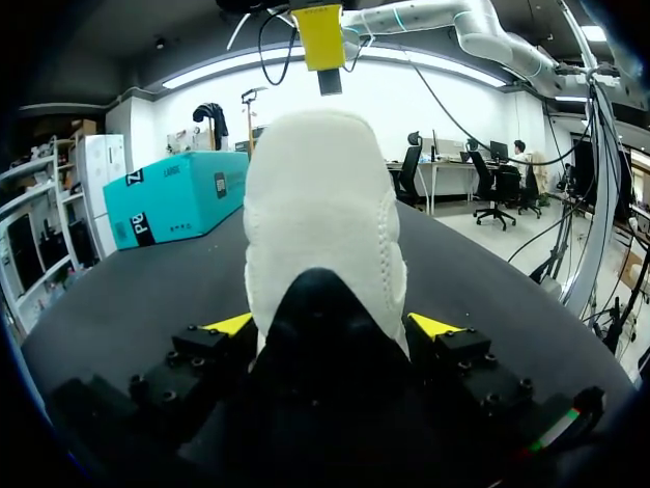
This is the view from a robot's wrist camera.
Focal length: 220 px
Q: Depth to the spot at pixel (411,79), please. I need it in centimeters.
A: 259.2
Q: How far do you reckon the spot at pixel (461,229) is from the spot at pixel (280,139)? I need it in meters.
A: 2.668
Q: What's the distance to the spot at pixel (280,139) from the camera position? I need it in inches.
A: 2.4
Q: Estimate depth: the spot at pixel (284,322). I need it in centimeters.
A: 6.5
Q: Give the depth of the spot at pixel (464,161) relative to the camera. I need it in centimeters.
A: 287.4
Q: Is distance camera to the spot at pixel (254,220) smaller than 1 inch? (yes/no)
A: no
